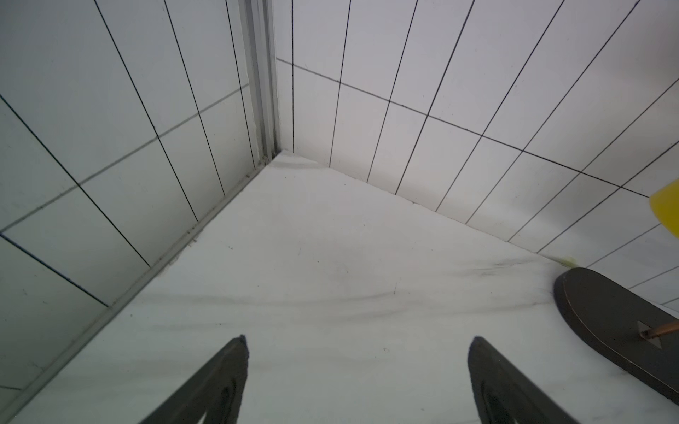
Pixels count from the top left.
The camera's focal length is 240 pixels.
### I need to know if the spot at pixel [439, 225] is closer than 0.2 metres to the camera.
no

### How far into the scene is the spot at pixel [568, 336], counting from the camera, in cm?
About 30.4 centimetres.

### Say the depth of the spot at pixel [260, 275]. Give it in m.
Estimated at 0.280 metres.

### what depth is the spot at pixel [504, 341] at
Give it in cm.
28.4 centimetres or so.

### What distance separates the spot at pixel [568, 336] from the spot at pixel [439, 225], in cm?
Estimated: 20.3 centimetres.

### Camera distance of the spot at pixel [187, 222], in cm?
Maybe 33.9 centimetres.

